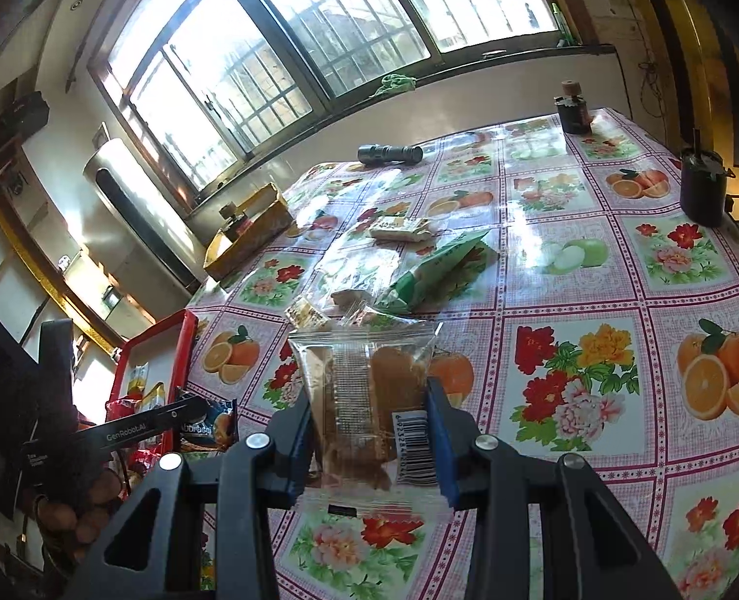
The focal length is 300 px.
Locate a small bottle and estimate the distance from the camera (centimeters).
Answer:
[574,111], 32.6 centimeters

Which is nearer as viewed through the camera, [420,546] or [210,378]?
[420,546]

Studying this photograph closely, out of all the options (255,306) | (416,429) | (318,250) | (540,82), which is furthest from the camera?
(540,82)

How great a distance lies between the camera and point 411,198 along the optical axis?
0.43 meters

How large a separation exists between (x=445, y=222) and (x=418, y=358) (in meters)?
0.27

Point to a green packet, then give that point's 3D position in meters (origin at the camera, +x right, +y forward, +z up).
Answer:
[437, 272], at (0.060, 0.263, 0.025)

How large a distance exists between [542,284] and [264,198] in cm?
66.5

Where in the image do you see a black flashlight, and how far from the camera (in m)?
[390,153], 0.555 m

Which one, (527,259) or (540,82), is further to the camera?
(540,82)

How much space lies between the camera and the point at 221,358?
0.34 metres

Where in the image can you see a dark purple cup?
(703,191)

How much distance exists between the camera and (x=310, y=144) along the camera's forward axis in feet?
4.23

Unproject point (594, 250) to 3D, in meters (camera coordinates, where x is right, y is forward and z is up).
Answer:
(0.196, 0.206, 0.045)

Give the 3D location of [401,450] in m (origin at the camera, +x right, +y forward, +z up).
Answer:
(0.011, 0.089, -0.049)

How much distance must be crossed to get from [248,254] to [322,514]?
16.59 inches

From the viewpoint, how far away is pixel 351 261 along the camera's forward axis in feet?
1.24

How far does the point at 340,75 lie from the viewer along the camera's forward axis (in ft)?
3.94

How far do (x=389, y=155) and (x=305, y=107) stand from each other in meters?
1.20

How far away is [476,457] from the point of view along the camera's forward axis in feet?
0.23

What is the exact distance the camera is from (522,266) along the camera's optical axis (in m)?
0.24

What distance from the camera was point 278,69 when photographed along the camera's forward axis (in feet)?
4.01
